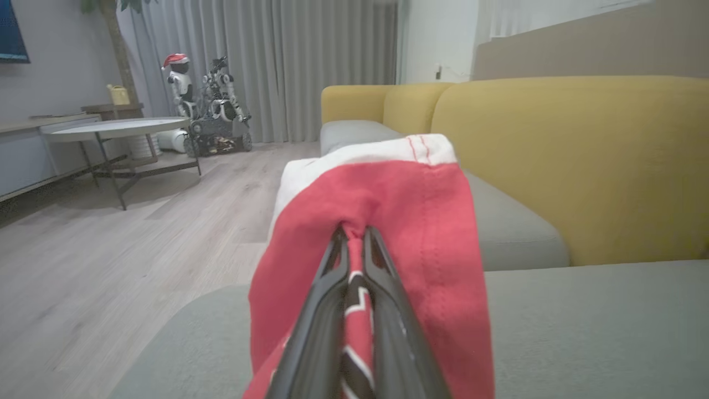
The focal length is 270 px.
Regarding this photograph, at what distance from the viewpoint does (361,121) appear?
7.965 feet

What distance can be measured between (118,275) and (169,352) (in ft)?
3.239

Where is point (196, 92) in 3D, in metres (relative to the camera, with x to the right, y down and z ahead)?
(-1.887, -1.420, 3.172)

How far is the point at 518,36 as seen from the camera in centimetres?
124.7

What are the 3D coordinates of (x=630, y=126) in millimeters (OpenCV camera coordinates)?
(552, -171, 515)

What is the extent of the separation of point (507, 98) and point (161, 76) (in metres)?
3.776

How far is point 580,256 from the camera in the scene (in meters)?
0.630

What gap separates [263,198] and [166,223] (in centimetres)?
54.2

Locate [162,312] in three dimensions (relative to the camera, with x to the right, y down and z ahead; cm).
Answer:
(-61.0, 32.0, 84.1)

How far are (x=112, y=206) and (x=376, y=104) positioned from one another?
2.231 metres

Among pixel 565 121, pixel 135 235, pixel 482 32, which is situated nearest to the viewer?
pixel 565 121

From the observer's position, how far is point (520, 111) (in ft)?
2.703

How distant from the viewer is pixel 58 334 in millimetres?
748

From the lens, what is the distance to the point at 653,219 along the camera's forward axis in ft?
1.734

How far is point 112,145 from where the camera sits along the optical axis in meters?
2.451

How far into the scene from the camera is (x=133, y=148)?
8.686 ft

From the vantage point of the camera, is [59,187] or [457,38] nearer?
[457,38]

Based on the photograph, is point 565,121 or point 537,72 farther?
point 537,72

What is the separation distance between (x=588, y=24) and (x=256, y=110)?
3.304m

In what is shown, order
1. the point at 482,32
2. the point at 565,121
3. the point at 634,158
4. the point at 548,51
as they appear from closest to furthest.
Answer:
the point at 634,158, the point at 565,121, the point at 548,51, the point at 482,32

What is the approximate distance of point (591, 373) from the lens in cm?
25.4

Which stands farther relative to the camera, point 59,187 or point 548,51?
point 59,187

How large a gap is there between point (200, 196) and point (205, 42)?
2.375 meters
